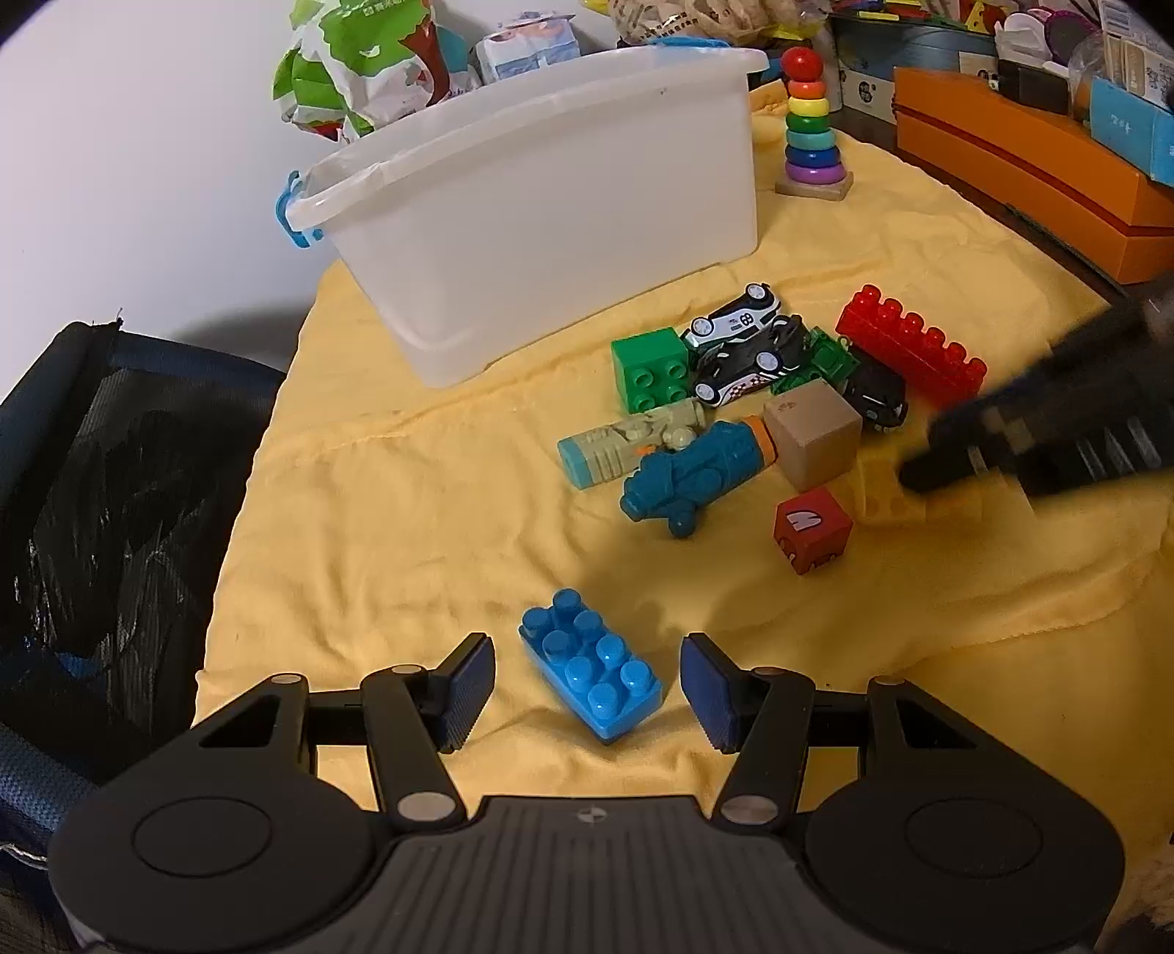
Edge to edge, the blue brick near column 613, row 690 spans 0.026 m.
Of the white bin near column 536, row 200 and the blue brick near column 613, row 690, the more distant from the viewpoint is the white bin.
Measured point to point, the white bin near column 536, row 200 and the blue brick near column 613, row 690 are 0.227 m apart.
